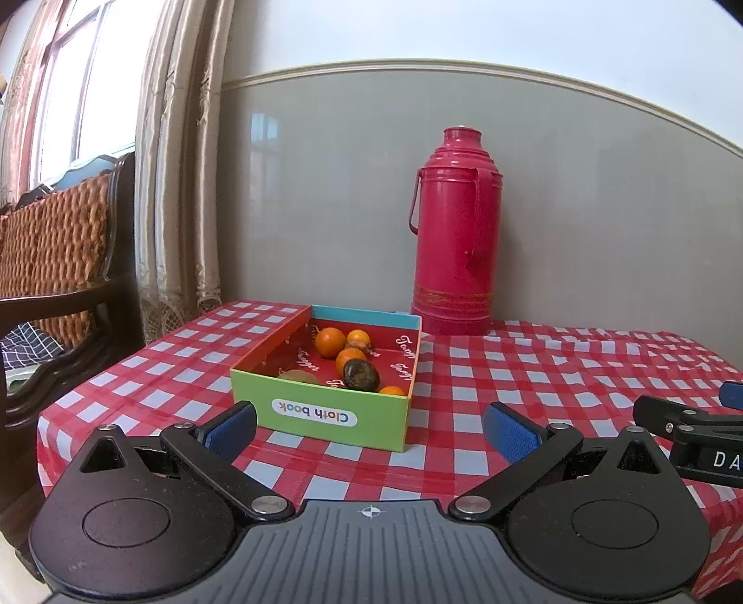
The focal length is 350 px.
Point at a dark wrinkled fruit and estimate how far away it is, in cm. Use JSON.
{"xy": [360, 374], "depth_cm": 37.6}
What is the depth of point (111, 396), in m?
0.32
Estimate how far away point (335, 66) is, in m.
0.62
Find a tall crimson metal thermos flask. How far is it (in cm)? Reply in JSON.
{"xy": [460, 183], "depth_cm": 50.3}
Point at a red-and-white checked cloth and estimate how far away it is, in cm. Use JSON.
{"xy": [584, 378], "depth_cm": 42.9}
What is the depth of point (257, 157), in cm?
70.9
